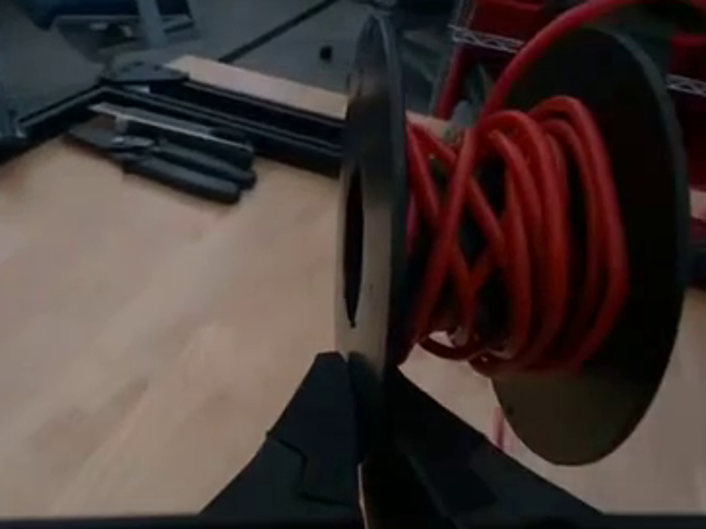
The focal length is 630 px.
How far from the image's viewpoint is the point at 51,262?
14.16 inches

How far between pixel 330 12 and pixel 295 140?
3.60 m

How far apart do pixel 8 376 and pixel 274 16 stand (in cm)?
357.9

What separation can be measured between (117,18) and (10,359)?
1.73 meters

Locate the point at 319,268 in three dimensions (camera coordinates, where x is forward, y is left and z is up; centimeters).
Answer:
(40.2, 2.3, -0.3)

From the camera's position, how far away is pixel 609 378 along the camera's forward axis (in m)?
0.10

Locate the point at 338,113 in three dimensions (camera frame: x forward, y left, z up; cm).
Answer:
(61.3, 1.5, 14.6)

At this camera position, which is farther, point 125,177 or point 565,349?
point 125,177

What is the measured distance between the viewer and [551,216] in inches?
3.88

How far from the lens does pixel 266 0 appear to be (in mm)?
3798

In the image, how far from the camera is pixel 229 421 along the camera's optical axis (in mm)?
289

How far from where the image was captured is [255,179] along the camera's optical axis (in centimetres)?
47.1

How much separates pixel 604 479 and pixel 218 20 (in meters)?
3.43

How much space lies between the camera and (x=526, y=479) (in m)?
0.07

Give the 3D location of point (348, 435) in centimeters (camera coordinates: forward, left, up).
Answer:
(7.5, 0.1, -2.1)

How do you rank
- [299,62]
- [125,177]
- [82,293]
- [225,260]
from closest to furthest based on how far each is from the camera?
1. [82,293]
2. [225,260]
3. [125,177]
4. [299,62]

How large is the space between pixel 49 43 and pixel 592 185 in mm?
3036

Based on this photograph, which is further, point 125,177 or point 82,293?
point 125,177

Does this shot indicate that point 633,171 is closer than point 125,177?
Yes

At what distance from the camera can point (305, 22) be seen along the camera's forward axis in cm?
360.4

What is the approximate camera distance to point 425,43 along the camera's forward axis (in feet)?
9.87

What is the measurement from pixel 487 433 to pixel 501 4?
1.51 m

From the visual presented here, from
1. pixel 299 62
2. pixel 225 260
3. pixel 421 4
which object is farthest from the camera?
pixel 299 62
